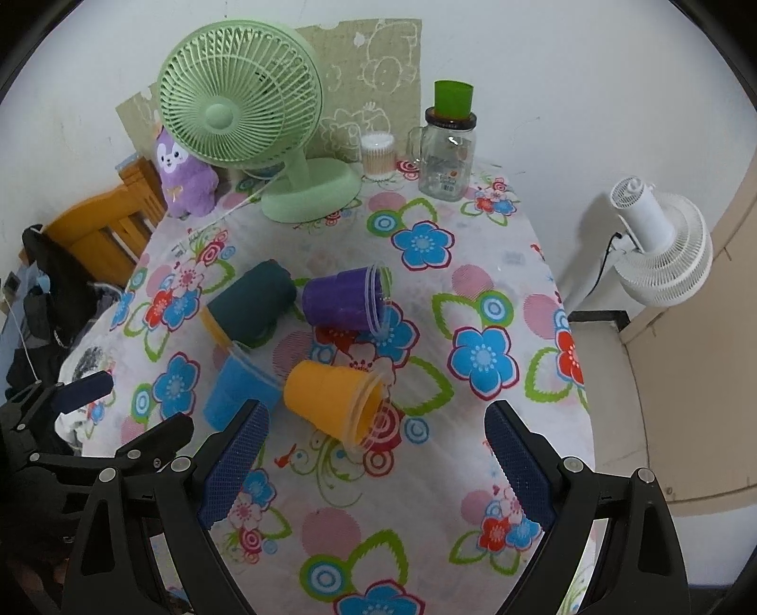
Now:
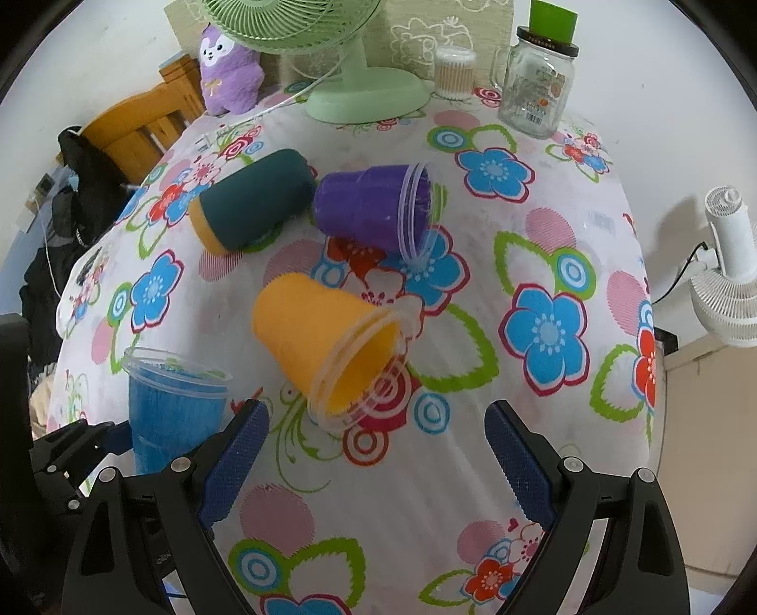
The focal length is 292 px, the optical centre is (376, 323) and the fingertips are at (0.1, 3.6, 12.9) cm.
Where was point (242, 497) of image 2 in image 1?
[300, 525]
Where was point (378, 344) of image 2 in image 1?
[374, 395]
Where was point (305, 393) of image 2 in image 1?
[336, 440]
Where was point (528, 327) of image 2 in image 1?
[467, 358]
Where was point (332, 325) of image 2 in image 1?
[345, 390]
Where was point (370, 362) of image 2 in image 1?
[369, 407]
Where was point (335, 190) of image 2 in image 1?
[317, 295]
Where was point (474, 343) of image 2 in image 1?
[432, 378]
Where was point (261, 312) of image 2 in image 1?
[290, 393]
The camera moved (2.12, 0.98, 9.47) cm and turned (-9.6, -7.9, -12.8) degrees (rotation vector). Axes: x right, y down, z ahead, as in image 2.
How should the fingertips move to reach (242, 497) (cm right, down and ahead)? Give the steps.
In image 1: (300, 525)
Lens distortion: significant, but it mostly cancels in the depth
Corrected for the turn = (300, 525) rotated by (9.6, 7.9, 12.8) degrees = (314, 440)
Parallax in x = 314 - 242 = 72 px
Pixels from centre = 314 - 376 = -62 px
Depth = (focal length · move right - pixels from centre · move ahead) / parallax = (292 · 2.12 - (-62) · 9.47) / 72 = (619.04 - (-587.14)) / 72 = 1206.18 / 72 = 16.8 cm
Right of the camera ≈ -9.7 cm
Down from the camera ≈ 12.6 cm
Offset = (right, down, depth) - fingertips = (-9.7, 12.6, 16.8) - (0.1, 3.6, 12.9) = (-9.8, 9.0, 3.9) cm
Between the fingers? no
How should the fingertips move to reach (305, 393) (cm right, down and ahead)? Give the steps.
In image 1: (336, 440)
Lens distortion: small
Corrected for the turn = (336, 440) rotated by (9.6, 7.9, 12.8) degrees = (359, 379)
Parallax in x = 359 - 305 = 54 px
Pixels from centre = 359 - 376 = -17 px
Depth = (focal length · move right - pixels from centre · move ahead) / parallax = (292 · 2.12 - (-17) · 9.47) / 54 = (619.04 - (-160.99)) / 54 = 780.03 / 54 = 14.4 cm
Right of the camera ≈ -3.6 cm
Down from the camera ≈ 3.6 cm
Offset = (right, down, depth) - fingertips = (-3.6, 3.6, 14.4) - (0.1, 3.6, 12.9) = (-3.7, 0.0, 1.5) cm
Between the fingers? maybe
